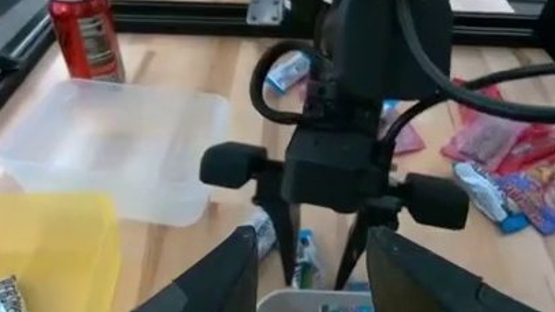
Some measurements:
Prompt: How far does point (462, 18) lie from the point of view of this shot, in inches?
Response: 26.8in or so.

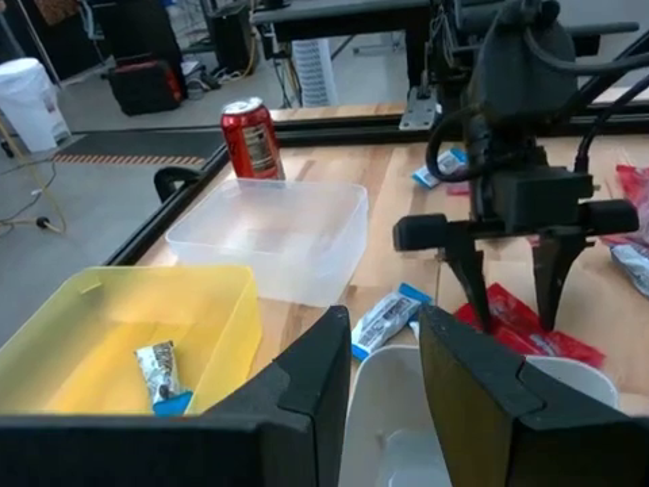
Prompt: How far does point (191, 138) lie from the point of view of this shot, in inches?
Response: 131.5in or so.

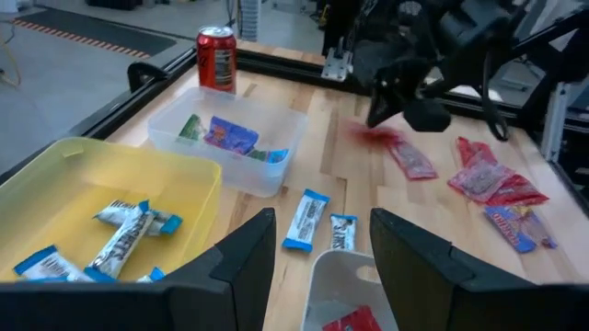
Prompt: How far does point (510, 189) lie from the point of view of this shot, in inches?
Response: 17.8in or so.

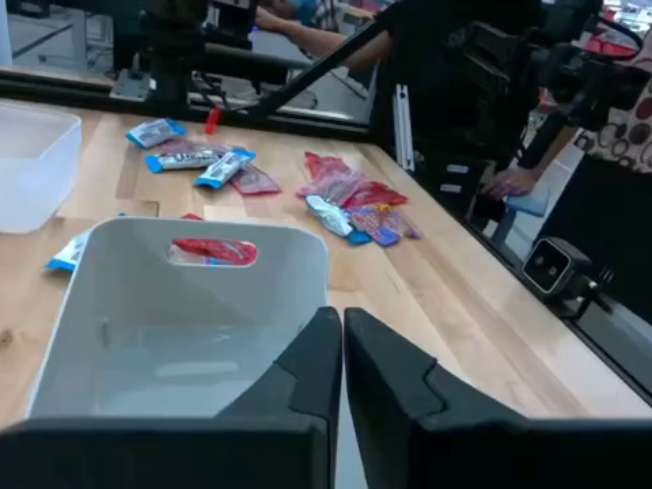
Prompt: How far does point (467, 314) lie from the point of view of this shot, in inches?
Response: 15.5in or so.

